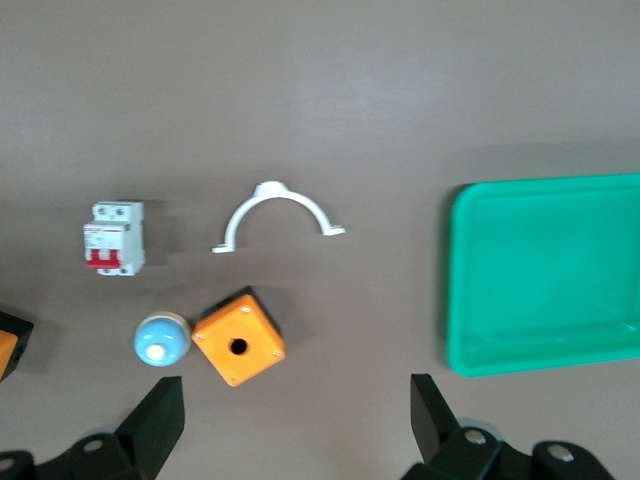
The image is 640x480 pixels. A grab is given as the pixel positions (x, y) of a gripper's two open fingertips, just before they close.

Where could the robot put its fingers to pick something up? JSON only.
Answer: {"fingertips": [[267, 172], [273, 206]]}

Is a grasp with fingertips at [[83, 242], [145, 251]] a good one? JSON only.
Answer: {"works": true}

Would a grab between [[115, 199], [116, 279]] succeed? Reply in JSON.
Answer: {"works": true}

